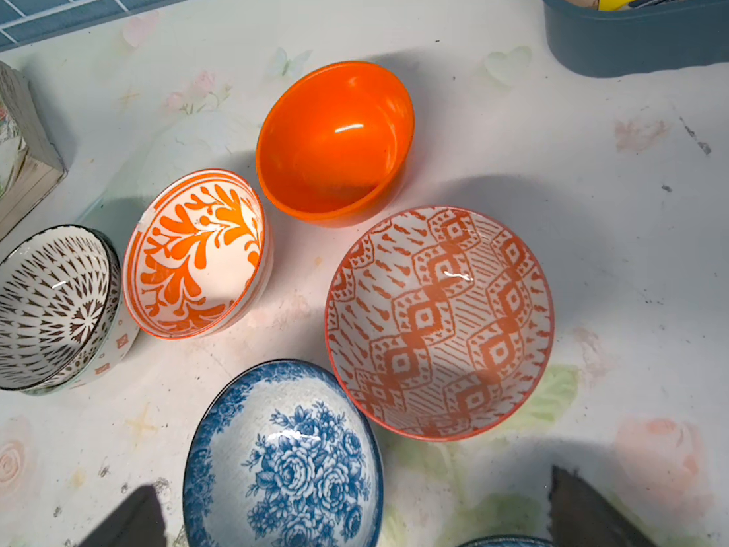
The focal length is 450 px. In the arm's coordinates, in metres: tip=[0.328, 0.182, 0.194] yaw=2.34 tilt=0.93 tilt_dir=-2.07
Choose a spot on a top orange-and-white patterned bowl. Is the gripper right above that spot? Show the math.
Top orange-and-white patterned bowl: at (197, 256)
Where the gripper would land: (466, 471)
Gap right in the image ≈ -0.187 m
Gap up in the image ≈ 0.136 m
Image right, in the arm's axes = (cos(yaw), sin(yaw)) = (cos(2.34), sin(2.34)) = (-0.696, 0.718)
Image up, in the arm's axes = (-sin(yaw), cos(yaw)) = (-0.718, -0.696)
Move = gap right × image right + gap up × image up = -0.187 × (-0.696, 0.718) + 0.136 × (-0.718, -0.696) = (0.033, -0.229) m
New position = tip + move = (0.328, 0.182) + (0.033, -0.229) = (0.361, -0.047) m
Length of the move = √(0.033² + (-0.229)²) = 0.231 m
Lined up (within 0.02 m)? 0.231 ≥ 0.02, so no
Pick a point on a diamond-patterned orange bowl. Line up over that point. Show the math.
Diamond-patterned orange bowl: at (440, 298)
Where the gripper would land: (466, 471)
Gap right in the image ≈ -0.006 m
Gap up in the image ≈ 0.092 m
Image right, in the arm's axes = (cos(yaw), sin(yaw)) = (cos(2.34), sin(2.34)) = (-0.696, 0.718)
Image up, in the arm's axes = (-sin(yaw), cos(yaw)) = (-0.718, -0.696)
Move = gap right × image right + gap up × image up = -0.006 × (-0.696, 0.718) + 0.092 × (-0.718, -0.696) = (-0.062, -0.068) m
New position = tip + move = (0.328, 0.182) + (-0.062, -0.068) = (0.266, 0.114) m
Length of the move = √((-0.062)² + (-0.068)²) = 0.092 m
Lined up to begin with (within 0.02 m)? 0.092 ≥ 0.02, so no
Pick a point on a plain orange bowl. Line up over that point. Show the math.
Plain orange bowl: at (338, 129)
Where the gripper would land: (466, 471)
Gap right in the image ≈ -0.070 m
Gap up in the image ≈ 0.217 m
Image right, in the arm's axes = (cos(yaw), sin(yaw)) = (cos(2.34), sin(2.34)) = (-0.696, 0.718)
Image up, in the arm's axes = (-sin(yaw), cos(yaw)) = (-0.718, -0.696)
Move = gap right × image right + gap up × image up = -0.070 × (-0.696, 0.718) + 0.217 × (-0.718, -0.696) = (-0.107, -0.201) m
New position = tip + move = (0.328, 0.182) + (-0.107, -0.201) = (0.221, -0.019) m
Length of the move = √((-0.107)² + (-0.201)²) = 0.228 m
Lined up to begin with (within 0.02 m)? 0.228 ≥ 0.02, so no
